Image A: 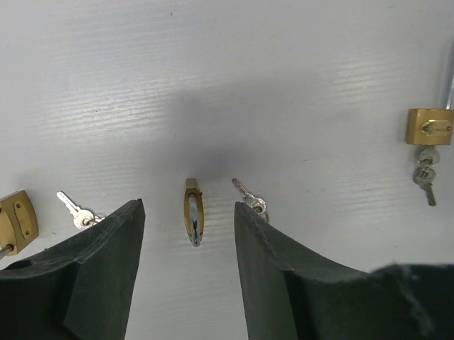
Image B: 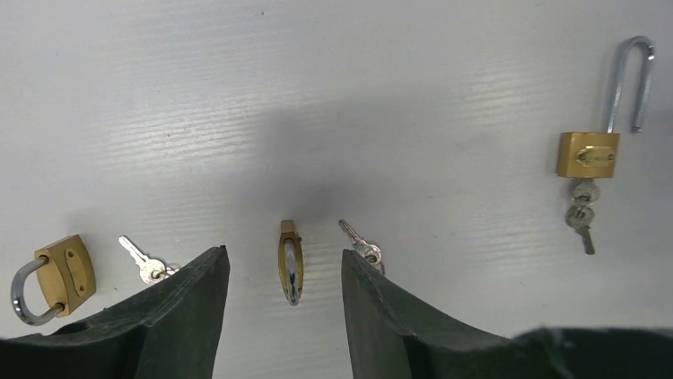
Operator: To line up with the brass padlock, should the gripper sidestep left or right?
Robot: left
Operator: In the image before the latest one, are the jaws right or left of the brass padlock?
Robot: right
